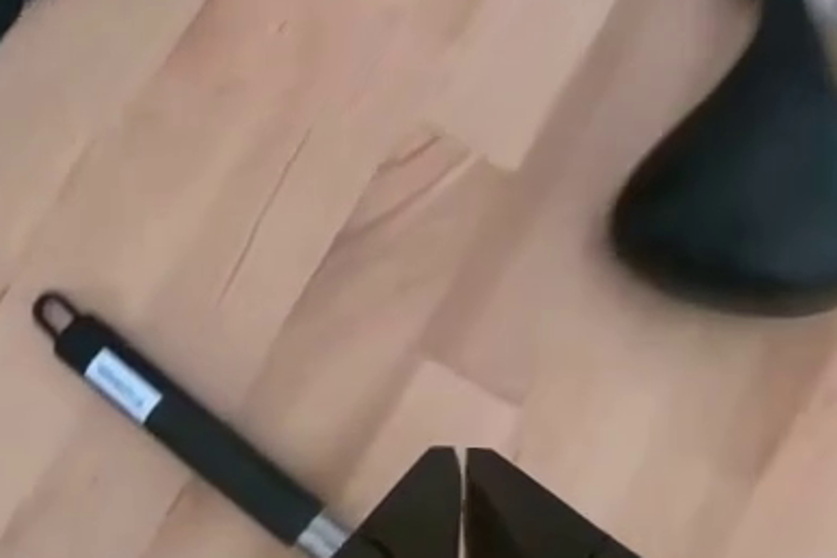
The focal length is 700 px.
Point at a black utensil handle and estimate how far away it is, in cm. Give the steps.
Position in the image: (94, 351)
Endpoints: (37, 304), (306, 527)
Apparent size = √((306 − 37)² + (527 − 304)²) = 349 px
Actual size ≈ 12.8 cm
Distance from the camera = focal length × actual size ÷ apparent size = 700 × 12.8 ÷ 349 = 25.7 cm
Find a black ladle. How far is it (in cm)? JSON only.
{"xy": [747, 223], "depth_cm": 23.5}
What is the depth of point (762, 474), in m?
0.264
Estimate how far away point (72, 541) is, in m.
0.247
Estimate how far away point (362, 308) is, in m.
0.262
